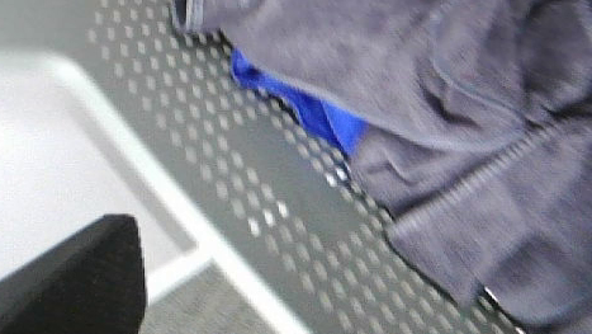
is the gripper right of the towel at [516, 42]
nope

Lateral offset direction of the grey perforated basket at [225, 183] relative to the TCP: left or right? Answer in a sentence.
Relative to the end effector, the grey perforated basket at [225, 183] falls on the left.

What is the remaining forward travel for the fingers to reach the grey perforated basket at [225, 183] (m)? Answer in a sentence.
Along where the gripper points, the separation between its tips and the grey perforated basket at [225, 183] is 0.138 meters.

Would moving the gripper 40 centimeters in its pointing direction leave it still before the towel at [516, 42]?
nope

